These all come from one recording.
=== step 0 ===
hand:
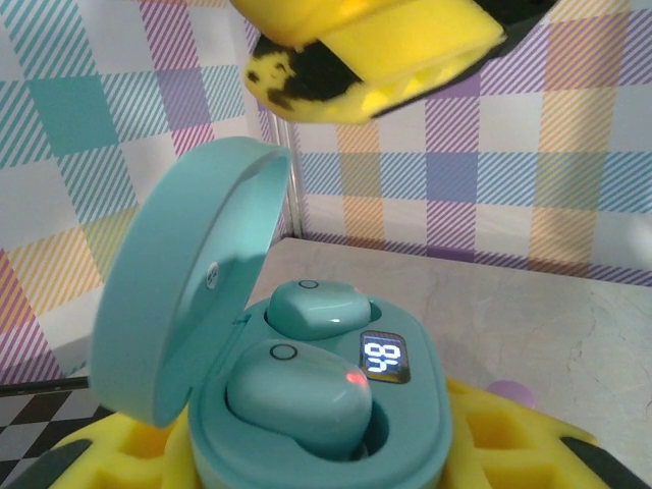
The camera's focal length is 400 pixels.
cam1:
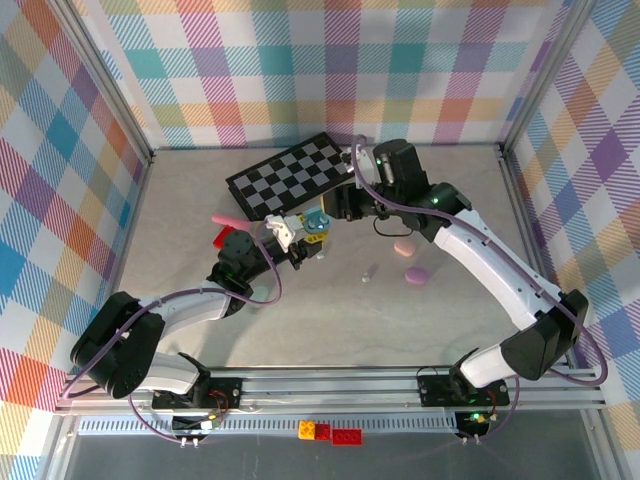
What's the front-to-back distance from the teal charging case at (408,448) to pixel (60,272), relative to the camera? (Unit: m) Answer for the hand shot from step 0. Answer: 0.447 m
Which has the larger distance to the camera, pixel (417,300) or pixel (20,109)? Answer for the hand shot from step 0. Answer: pixel (417,300)
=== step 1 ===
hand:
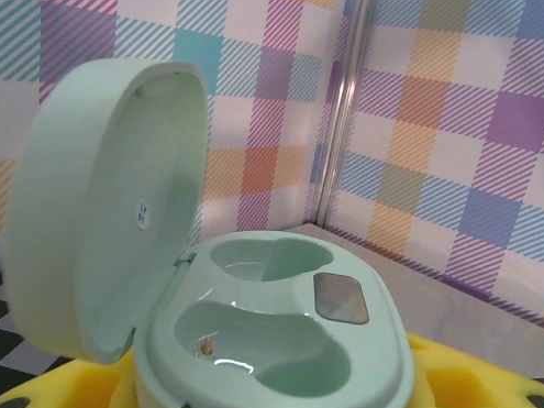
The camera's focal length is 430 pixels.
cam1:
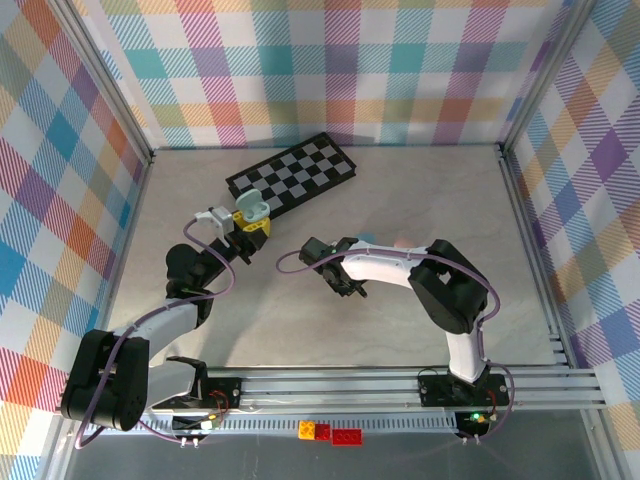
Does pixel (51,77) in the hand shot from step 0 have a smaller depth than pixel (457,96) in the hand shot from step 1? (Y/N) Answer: Y
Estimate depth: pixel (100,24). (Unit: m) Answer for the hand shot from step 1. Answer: 0.508 m
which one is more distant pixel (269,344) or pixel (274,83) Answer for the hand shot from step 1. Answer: pixel (274,83)
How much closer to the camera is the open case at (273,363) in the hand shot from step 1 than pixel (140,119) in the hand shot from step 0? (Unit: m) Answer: 0.511 m
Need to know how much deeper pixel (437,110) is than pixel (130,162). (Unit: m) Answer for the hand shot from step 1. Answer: 0.737 m
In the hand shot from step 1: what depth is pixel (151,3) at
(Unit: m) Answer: 0.547 m
